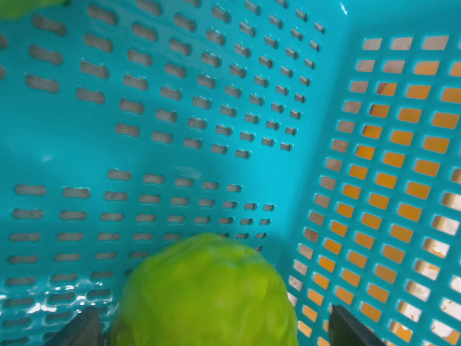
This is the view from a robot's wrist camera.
### Are my fingertips within 7 cm of the blue basket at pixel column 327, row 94?
no

